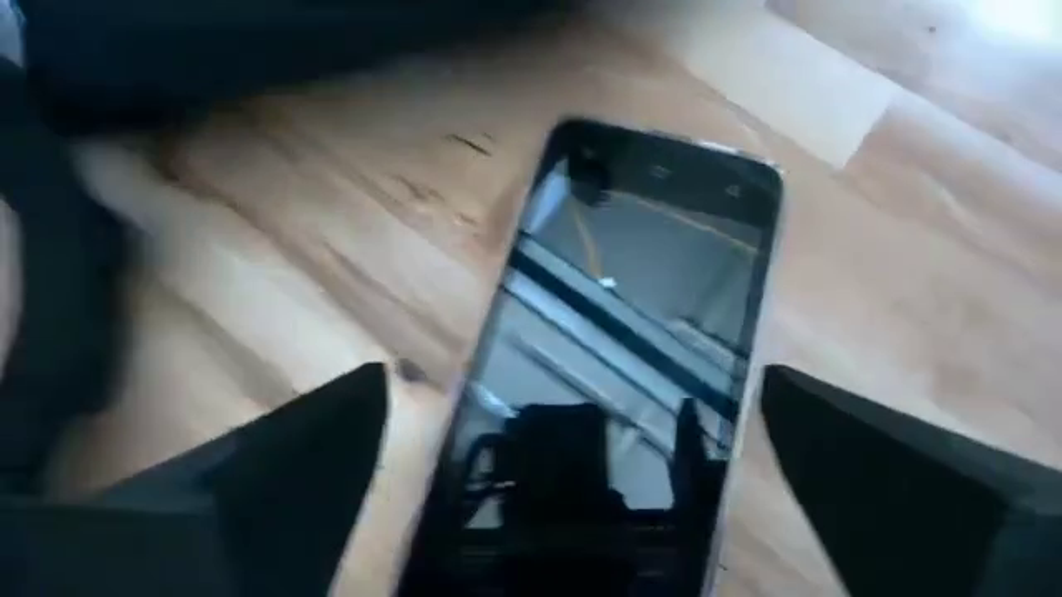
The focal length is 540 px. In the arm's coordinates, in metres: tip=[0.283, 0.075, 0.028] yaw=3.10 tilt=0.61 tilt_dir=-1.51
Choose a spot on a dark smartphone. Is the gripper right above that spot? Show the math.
Dark smartphone: pixel (631, 332)
Where the gripper would land: (576, 404)
Gap right in the image ≈ 0.017 m
Gap up in the image ≈ 0.022 m
Image right, in the arm's axes = (cos(yaw), sin(yaw)) = (cos(3.10), sin(3.10)) = (-0.999, 0.042)
Image up, in the arm's axes = (-sin(yaw), cos(yaw)) = (-0.042, -0.999)
Move = gap right × image right + gap up × image up = 0.017 × (-0.999, 0.042) + 0.022 × (-0.042, -0.999) = (-0.018, -0.021) m
Goal = tip + move = (0.283, 0.075) + (-0.018, -0.021) = (0.265, 0.054) m
Distance to move = √((-0.018)² + (-0.021)²) = 0.028 m
Lined up (within 0.02 m)? 0.028 ≥ 0.02, so no
